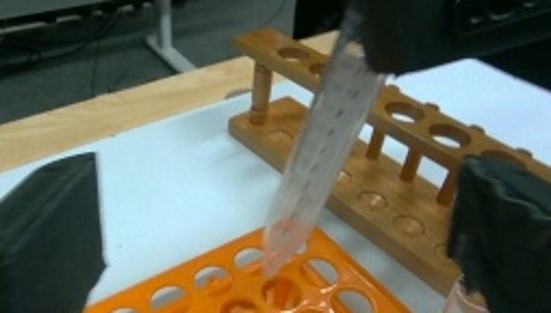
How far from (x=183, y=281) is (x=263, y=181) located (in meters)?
0.146

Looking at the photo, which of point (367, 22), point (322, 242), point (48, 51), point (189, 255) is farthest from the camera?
point (48, 51)

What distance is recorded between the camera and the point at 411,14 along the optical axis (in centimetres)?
10.0

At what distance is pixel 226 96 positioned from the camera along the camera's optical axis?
1.567 ft

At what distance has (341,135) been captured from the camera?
0.132 metres

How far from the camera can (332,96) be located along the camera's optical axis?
12.6 cm

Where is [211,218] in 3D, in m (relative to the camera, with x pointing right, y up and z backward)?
(-0.043, -0.041, -0.311)

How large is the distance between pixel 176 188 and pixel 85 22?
1977mm

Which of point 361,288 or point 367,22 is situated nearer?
point 367,22

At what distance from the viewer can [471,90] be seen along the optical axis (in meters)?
0.488

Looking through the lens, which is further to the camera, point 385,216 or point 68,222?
point 385,216

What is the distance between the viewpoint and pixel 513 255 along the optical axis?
7.8cm

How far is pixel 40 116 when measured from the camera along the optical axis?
0.419 metres

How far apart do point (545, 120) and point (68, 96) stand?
1.462m

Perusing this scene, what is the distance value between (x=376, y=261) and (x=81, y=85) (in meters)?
1.543

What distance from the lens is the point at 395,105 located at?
11.24 inches

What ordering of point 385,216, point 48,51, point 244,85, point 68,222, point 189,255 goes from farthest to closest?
point 48,51 → point 244,85 → point 385,216 → point 189,255 → point 68,222

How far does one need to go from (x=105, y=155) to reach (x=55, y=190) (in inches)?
11.54

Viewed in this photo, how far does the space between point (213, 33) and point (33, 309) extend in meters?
2.102

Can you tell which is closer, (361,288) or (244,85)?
(361,288)

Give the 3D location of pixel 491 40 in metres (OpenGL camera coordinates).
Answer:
(0.046, 0.025, -0.105)

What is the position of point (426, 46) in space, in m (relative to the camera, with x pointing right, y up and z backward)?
(0.032, 0.023, -0.104)

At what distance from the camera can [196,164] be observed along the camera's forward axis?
0.354 meters
